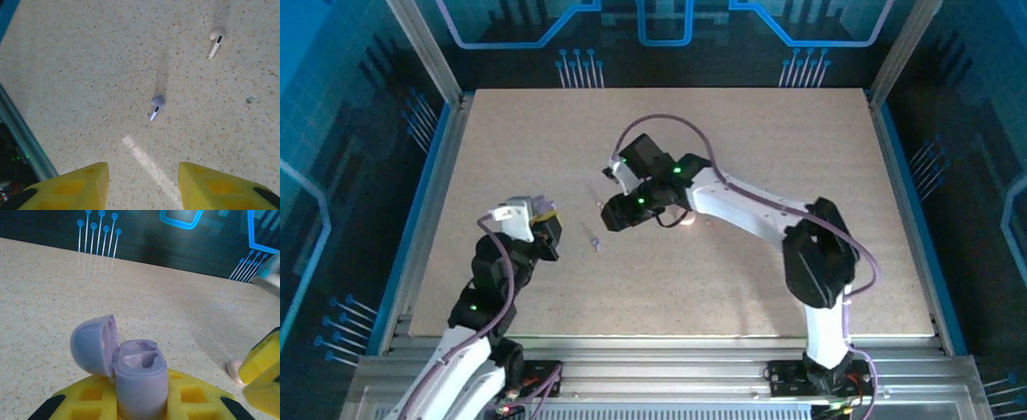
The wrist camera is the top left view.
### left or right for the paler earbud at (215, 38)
Right for the paler earbud at (215, 38).

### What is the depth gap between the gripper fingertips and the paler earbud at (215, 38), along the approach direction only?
I'd say 0.134 m.

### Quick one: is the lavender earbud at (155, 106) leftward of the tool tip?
No

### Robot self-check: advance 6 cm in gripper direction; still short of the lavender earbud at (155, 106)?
Yes

